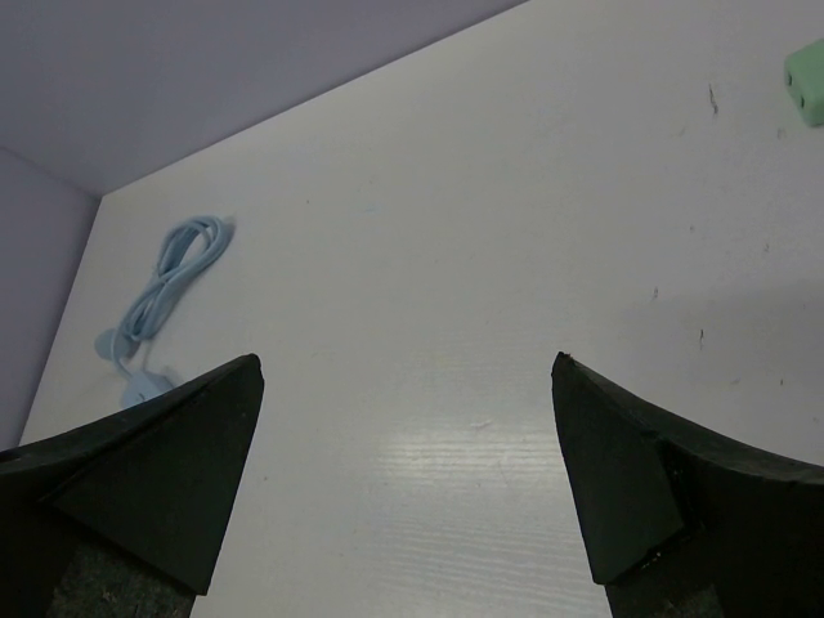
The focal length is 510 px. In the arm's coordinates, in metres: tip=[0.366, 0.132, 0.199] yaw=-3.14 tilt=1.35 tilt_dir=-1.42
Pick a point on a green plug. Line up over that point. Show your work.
Green plug: at (802, 65)
Spot straight below the gripper: (591, 452)
Error right in the image ~ 0.150 m
Error up in the image ~ 0.194 m
Image right, in the arm's axes = (cos(yaw), sin(yaw)) = (cos(-3.14), sin(-3.14)) = (-1.000, -0.002)
Image up, in the arm's axes = (-sin(yaw), cos(yaw)) = (0.002, -1.000)
Move = error right * image right + error up * image up = 0.150 * (-1.000, -0.002) + 0.194 * (0.002, -1.000) = (-0.150, -0.194) m
Target = tip + move = (0.366, 0.132) + (-0.150, -0.194) = (0.216, -0.062) m
Length of the move = sqrt((-0.150)**2 + (-0.194)**2) = 0.245 m
Lined up before moving (within 0.02 m)? 0.245 >= 0.02, so no
